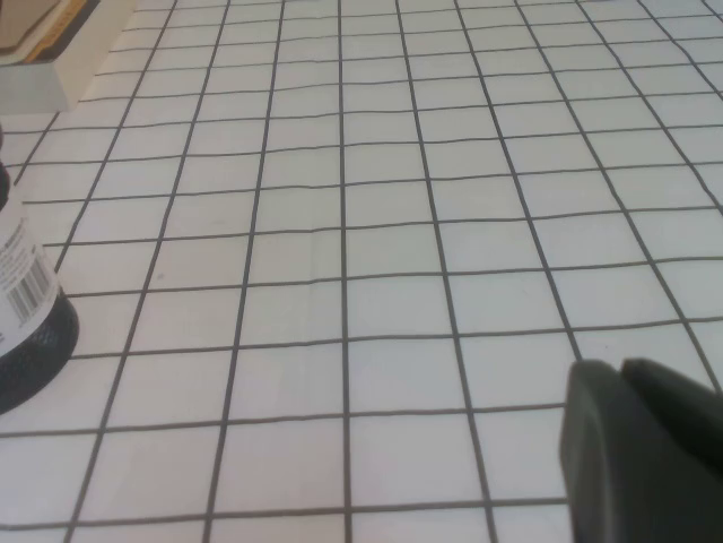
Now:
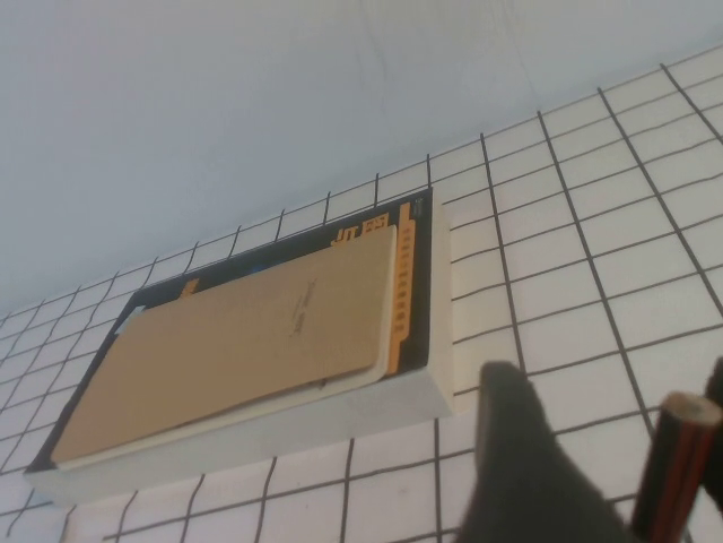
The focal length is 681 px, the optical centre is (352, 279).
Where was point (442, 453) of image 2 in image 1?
[52, 129]
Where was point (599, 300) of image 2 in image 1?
[207, 67]
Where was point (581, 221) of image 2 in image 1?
[226, 24]
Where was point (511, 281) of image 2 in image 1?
[158, 48]
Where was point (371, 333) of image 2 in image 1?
[20, 34]
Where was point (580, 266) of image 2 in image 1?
[208, 48]
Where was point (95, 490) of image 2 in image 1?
out of view
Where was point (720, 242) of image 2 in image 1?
[297, 51]
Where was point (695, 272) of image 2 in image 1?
[272, 63]
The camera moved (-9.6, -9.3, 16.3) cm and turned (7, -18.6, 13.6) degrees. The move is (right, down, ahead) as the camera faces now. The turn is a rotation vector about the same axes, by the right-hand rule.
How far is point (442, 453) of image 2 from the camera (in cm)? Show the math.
In image 1: (52, 129)
Lens distortion: small
Without the rotation = (52, 129) rotated by (-7, 18.6, -13.6) degrees = (277, 266)
Shift in y = 266 - 453 = -187 px
Pixels from centre = 266 - 279 = -13 px
Depth = (focal length * move down - pixels from centre * move ahead) / shift = (681 * (-9.3) - (-13) * 16.3) / (-187) = (-6333.3 - (-211.9)) / (-187) = -6121.4 / (-187) = 32.7 cm
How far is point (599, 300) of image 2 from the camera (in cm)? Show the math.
In image 1: (207, 67)
Lens distortion: small
Without the rotation = (207, 67) rotated by (-7, 18.6, -13.6) degrees = (396, 171)
Shift in x = 396 - 599 = -203 px
Pixels from centre = 396 - 352 = 44 px
Depth = (focal length * move right - pixels from centre * move ahead) / shift = (681 * (-9.6) - 44 * 16.3) / (-203) = (-6537.6 - 717.2) / (-203) = -7254.8 / (-203) = 35.7 cm
